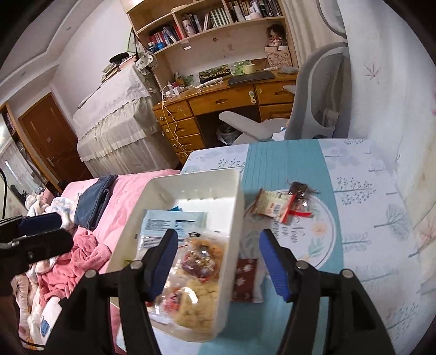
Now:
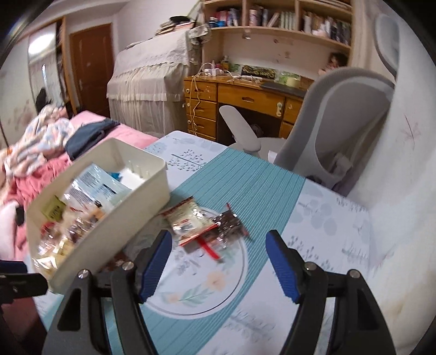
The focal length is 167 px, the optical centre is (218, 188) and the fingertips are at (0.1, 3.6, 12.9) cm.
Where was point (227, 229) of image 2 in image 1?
[303, 193]
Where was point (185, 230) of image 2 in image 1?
[278, 210]
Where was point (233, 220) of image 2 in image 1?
[302, 186]
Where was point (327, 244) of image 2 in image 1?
[358, 172]
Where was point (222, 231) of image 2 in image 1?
[299, 198]
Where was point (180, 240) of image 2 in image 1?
[279, 220]
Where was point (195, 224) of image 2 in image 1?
[281, 202]
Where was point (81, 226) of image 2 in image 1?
[199, 257]
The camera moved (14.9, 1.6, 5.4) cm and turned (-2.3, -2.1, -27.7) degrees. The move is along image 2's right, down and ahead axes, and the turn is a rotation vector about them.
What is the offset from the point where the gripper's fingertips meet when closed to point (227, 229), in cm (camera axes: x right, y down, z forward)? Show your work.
In image 1: (303, 193)
Lens distortion: too large to triangulate
Estimated depth ~ 25.4 cm
Right of the camera ~ 1.3 cm
Down from the camera ~ 6.4 cm
Offset = (right, down, depth) - fingertips = (1.3, 6.4, 25.4) - (0.1, 3.6, 12.9) = (1.2, 2.8, 12.5) cm
Would closing now pinch that exact spot? no
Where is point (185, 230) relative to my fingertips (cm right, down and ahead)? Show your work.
In image 1: (278, 210)
Lens distortion: small
Corrected for the turn = (278, 210) rotated by (2.3, 2.1, 27.7) degrees = (269, 231)
Shift in x = 269 - 185 = 84 px
Pixels from centre = 269 - 218 = 51 px
Depth = (focal length * move right - pixels from centre * move ahead) / shift = (167 * 14.9 - 51 * 5.4) / 84 = (2488.3 - 275.4) / 84 = 2212.9 / 84 = 26.3 cm
Right of the camera ~ -5.4 cm
Down from the camera ~ 6.9 cm
Offset = (right, down, depth) - fingertips = (-5.4, 6.9, 26.3) - (0.1, 3.6, 12.9) = (-5.5, 3.3, 13.4) cm
Would closing now pinch that exact spot? no
